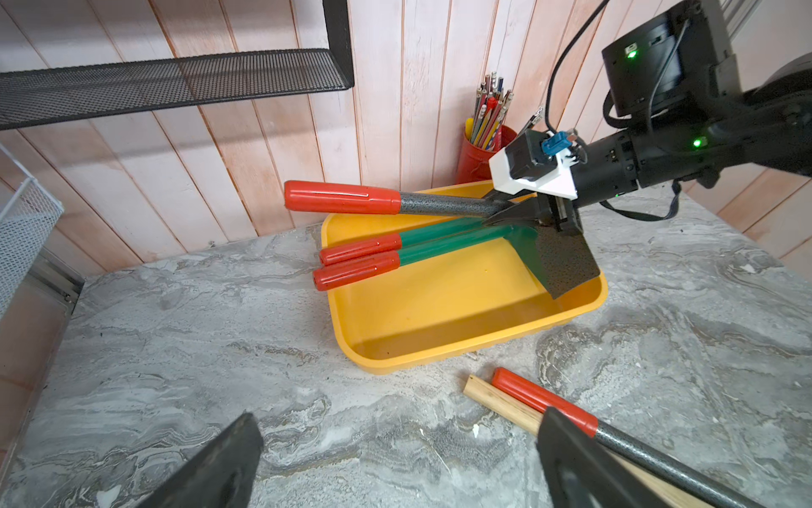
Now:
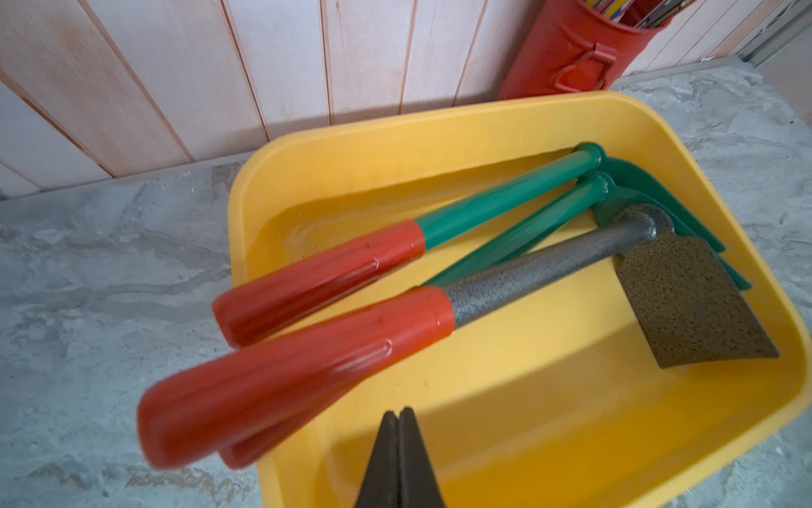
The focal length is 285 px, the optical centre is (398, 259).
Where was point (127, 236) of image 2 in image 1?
[268, 256]
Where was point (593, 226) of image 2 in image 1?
[509, 245]
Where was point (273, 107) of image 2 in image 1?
hidden
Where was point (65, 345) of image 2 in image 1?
[241, 298]
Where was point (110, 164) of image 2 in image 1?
[259, 230]
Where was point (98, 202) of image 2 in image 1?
[256, 243]
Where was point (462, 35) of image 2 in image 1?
[426, 161]
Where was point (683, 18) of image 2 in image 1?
hidden
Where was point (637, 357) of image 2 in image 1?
[536, 309]
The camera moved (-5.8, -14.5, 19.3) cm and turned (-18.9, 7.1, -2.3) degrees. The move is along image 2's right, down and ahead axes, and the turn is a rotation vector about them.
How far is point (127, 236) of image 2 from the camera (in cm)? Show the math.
In image 1: (268, 256)
Lens distortion: small
With the camera's turn undone = (268, 256) rotated by (18.9, -7.1, 2.3) degrees = (214, 147)
Disparity in y = 147 − 236 = -89 px
Pixels from centre = 147 − 259 = -112 px
Depth = (focal length × move down − pixels from centre × move ahead) ÷ disparity = (285 × (-14.5) − (-112) × 19.3) ÷ (-89) = (-4132.5 − (-2161.6)) ÷ (-89) = -1970.9 ÷ (-89) = 22.1 cm
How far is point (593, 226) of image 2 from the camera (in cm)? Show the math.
In image 1: (509, 245)
Lens distortion: small
With the camera's turn undone = (509, 245) rotated by (18.9, -7.1, 2.3) degrees = (478, 152)
Disparity in x = 478 − 593 = -115 px
Pixels from centre = 478 − 398 = 80 px
Depth = (focal length × move right − pixels from centre × move ahead) ÷ disparity = (285 × (-5.8) − 80 × 19.3) ÷ (-115) = (-1653 − 1544) ÷ (-115) = -3197 ÷ (-115) = 27.8 cm
